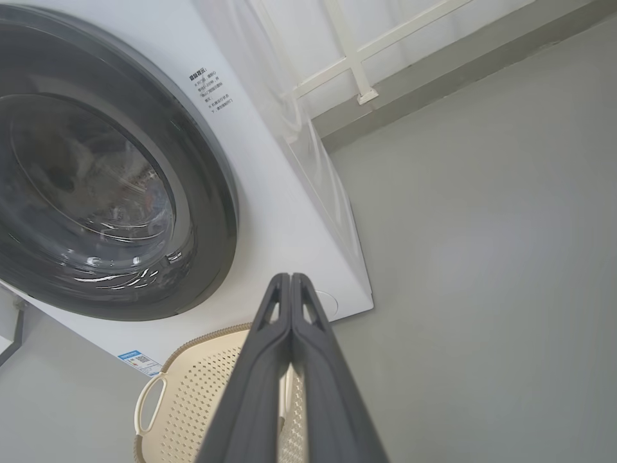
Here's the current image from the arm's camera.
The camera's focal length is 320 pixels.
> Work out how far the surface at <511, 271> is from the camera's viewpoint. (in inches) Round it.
It's about 22 in away.
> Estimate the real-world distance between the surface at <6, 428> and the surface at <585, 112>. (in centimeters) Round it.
That's roughly 190 cm.
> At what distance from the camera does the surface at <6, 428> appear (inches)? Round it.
It's 36 in away.
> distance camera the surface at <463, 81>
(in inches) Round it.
Roughly 43 in from the viewpoint.
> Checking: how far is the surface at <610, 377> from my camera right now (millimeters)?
Close to 386 mm.
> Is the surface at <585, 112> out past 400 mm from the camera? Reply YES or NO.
YES.
